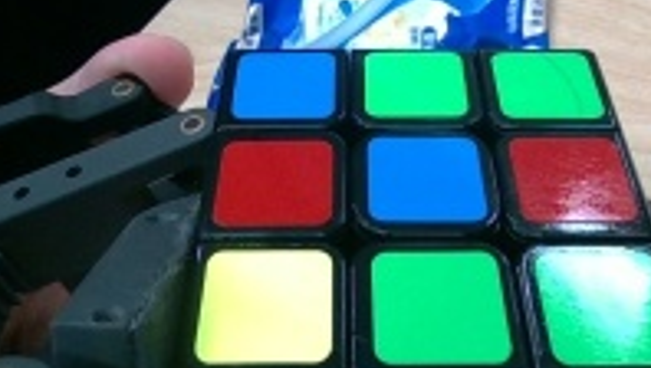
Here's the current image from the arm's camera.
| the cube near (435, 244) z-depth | 8.2 cm |
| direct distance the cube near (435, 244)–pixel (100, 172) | 7.7 cm |
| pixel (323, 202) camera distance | 8.6 cm |
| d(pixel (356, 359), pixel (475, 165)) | 3.1 cm |
